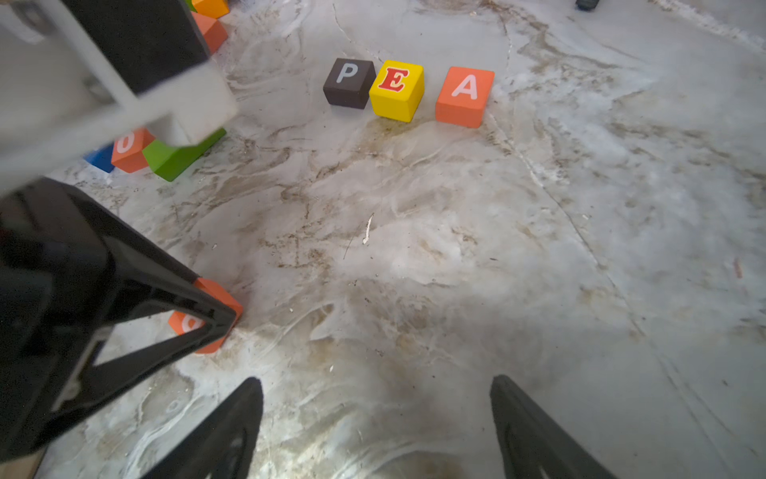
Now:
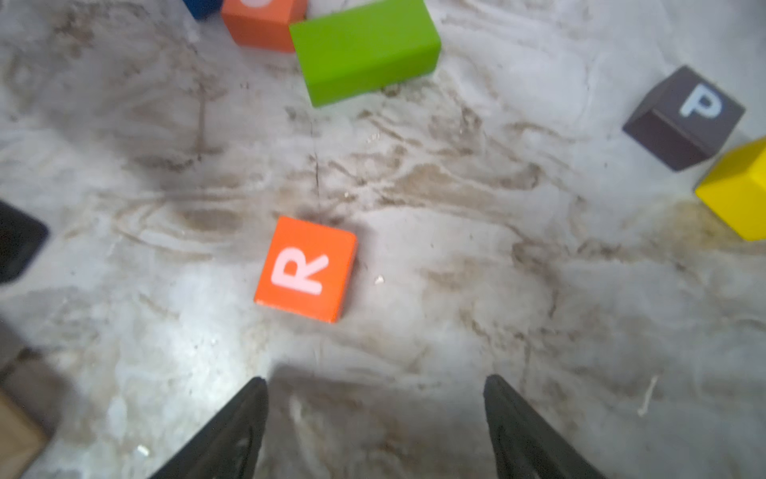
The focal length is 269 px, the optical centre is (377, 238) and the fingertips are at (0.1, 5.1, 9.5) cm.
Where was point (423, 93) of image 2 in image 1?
[223, 145]
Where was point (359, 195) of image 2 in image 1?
[198, 211]
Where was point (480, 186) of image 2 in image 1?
[259, 173]
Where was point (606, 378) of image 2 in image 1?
[342, 233]
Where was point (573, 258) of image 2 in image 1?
[314, 182]
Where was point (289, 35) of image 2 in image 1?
[143, 155]
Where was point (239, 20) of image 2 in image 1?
[122, 160]
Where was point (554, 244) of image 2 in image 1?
[303, 181]
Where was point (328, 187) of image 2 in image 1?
[182, 215]
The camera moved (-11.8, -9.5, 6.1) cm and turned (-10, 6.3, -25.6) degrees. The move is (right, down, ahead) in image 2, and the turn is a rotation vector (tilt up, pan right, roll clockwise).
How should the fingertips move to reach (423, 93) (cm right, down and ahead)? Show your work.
Match in image 1: (223, 145)
Lens distortion: small
Without the rotation = (223, 145) rotated by (10, -6.3, 25.6) degrees = (241, 3)
Disparity in x = 241 - 423 = -182 px
Pixels from centre = 241 - 377 = -136 px
Depth = (focal length * move right - pixels from centre * move ahead) / disparity = (269 * (-11.8) - (-136) * 6.1) / (-182) = (-3174.2 - (-829.6)) / (-182) = -2344.6 / (-182) = 12.9 cm
Right of the camera: about 2.2 cm
Down from the camera: about -6.5 cm
Offset = (right, down, depth) - fingertips = (2.2, -6.5, 12.9) - (0.1, 5.1, 9.5) = (2.1, -11.6, 3.4) cm
Would the fingertips close on that exact spot? no
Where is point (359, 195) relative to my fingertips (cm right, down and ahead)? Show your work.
Match in image 1: (198, 211)
Lens distortion: small
Without the rotation = (198, 211) rotated by (10, -6.3, 25.6) degrees = (185, 65)
Disparity in x = 185 - 359 = -174 px
Pixels from centre = 185 - 377 = -192 px
Depth = (focal length * move right - pixels from centre * move ahead) / disparity = (269 * (-11.8) - (-192) * 6.1) / (-174) = (-3174.2 - (-1171.2)) / (-174) = -2003 / (-174) = 11.5 cm
Right of the camera = (x - centre x) * depth / focal length = (359 - 377) * 11.5 / 269 = -0.8 cm
Down from the camera = (y - centre y) * depth / focal length = (195 - 238) * 11.5 / 269 = -1.8 cm
Offset = (right, down, depth) - fingertips = (-0.8, -1.8, 11.5) - (0.1, 5.1, 9.5) = (-0.9, -6.9, 2.0) cm
Would the fingertips close on that exact spot? no
